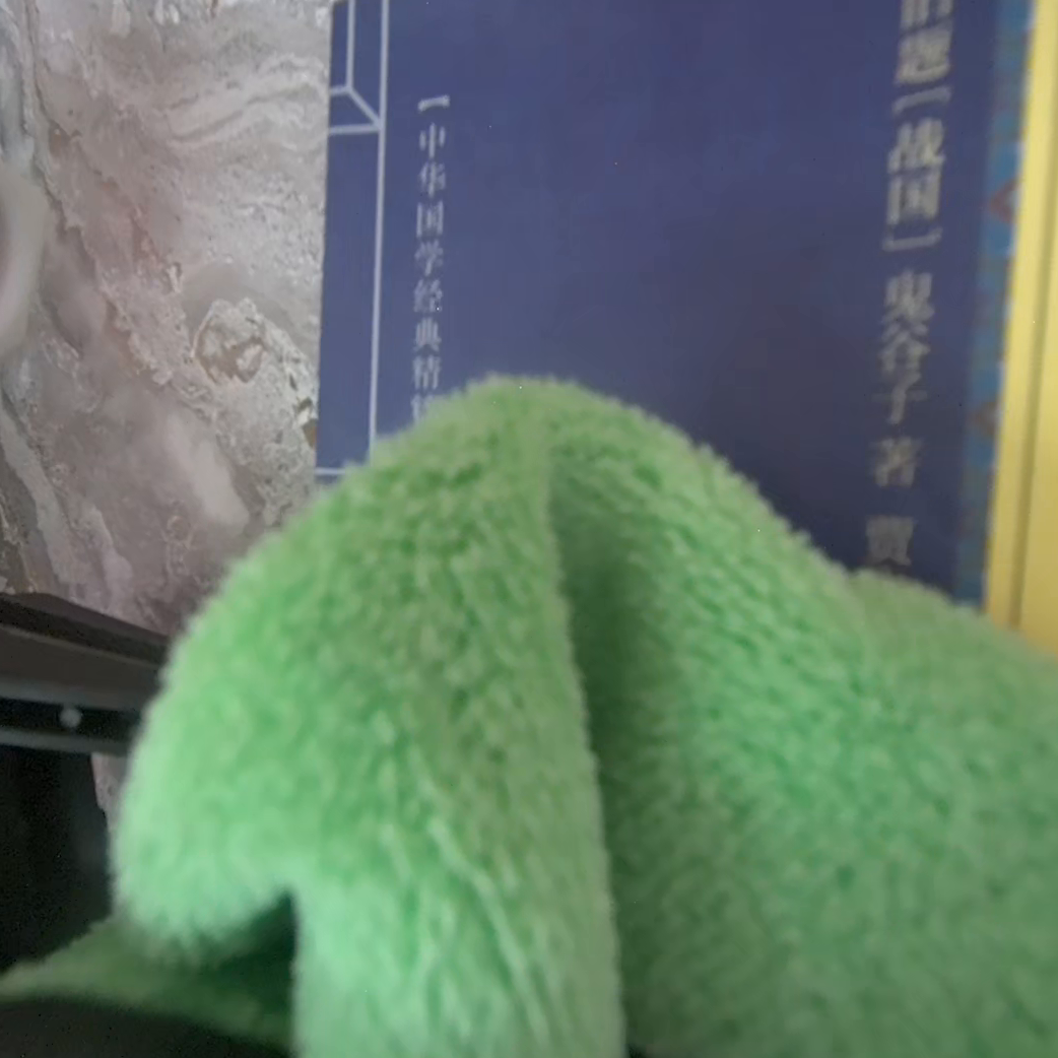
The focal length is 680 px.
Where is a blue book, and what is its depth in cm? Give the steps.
Pixel: (676, 164)
Edges: (327, 220), (1006, 276)
Size in the image = √((1006 - 327)² + (276 - 220)²) = 681 px
Real size ≈ 9.5 cm
Distance from the camera = focal length · real size / size in the image = 680 · 9.5 / 681 = 9.5 cm
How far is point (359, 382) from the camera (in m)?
0.12
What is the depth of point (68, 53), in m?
0.16
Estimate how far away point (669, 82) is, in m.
0.09
